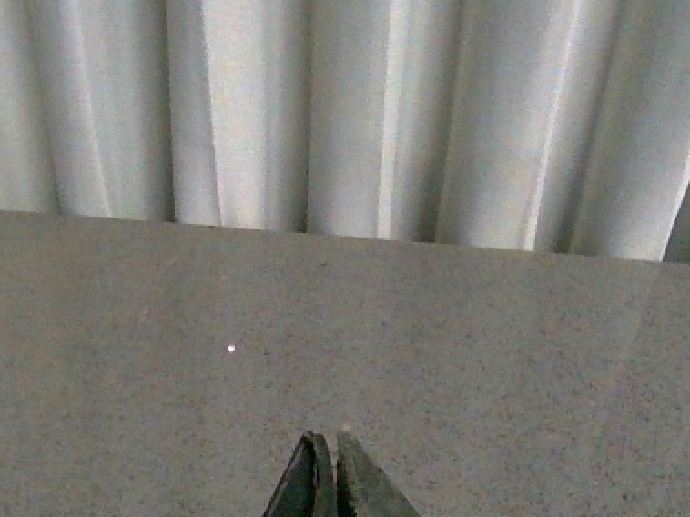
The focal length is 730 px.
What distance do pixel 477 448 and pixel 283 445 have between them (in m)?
0.119

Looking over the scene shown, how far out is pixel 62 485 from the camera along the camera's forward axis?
15.53 inches

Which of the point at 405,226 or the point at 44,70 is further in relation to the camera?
the point at 405,226

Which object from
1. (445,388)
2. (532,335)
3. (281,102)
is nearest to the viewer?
(445,388)

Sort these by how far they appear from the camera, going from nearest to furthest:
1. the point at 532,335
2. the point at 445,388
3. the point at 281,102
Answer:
the point at 445,388 → the point at 532,335 → the point at 281,102

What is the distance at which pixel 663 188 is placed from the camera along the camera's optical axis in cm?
64.1

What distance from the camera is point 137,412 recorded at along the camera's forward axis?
0.455 metres

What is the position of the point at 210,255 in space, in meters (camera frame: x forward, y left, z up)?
(0.660, 0.124, 0.002)

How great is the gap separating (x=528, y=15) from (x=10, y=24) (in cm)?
43.1

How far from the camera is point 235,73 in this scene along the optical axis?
60.8 cm

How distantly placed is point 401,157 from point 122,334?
0.948 ft

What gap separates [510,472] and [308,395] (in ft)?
0.445

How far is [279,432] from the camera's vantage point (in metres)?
0.448

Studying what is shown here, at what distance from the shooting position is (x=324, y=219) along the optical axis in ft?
2.191

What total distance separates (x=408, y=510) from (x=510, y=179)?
0.583 m

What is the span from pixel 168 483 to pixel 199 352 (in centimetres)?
13.1

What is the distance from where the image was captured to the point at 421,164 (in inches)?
26.31

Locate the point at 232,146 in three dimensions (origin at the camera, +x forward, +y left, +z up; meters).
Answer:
(0.625, 0.098, 0.096)

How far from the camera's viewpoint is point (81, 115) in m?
0.620

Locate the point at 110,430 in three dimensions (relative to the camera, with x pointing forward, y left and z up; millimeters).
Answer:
(437, 147, -108)

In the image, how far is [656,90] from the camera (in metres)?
0.612

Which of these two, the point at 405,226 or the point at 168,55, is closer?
the point at 168,55
